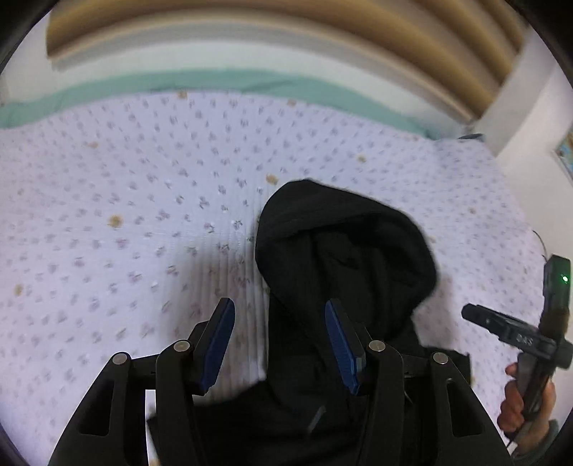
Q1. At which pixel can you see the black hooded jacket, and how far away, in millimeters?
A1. (340, 272), 280 mm

